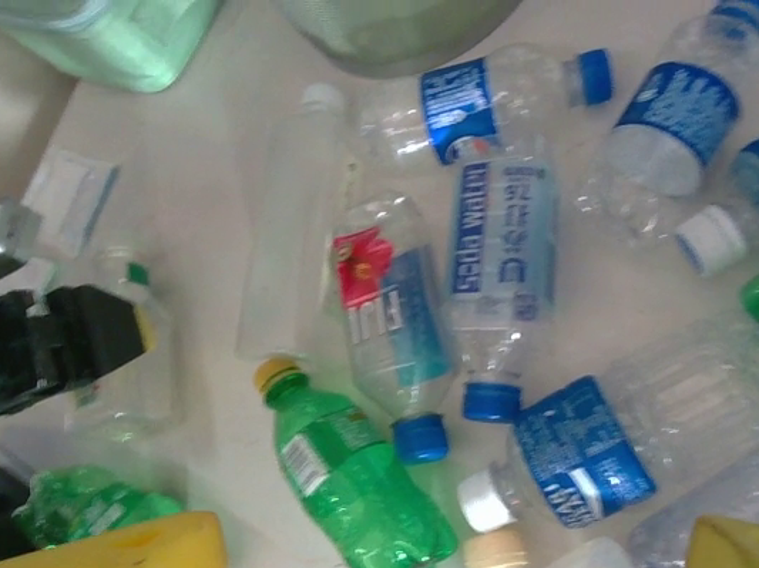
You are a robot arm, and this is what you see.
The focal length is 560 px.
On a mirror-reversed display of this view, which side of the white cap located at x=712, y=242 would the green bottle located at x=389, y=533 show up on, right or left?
Right.
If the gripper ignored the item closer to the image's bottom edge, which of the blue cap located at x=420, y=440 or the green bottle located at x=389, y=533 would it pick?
The blue cap.
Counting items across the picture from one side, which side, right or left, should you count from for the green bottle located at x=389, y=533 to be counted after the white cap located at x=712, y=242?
Right.
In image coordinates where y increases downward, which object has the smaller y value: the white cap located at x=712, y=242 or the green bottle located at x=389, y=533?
The white cap.
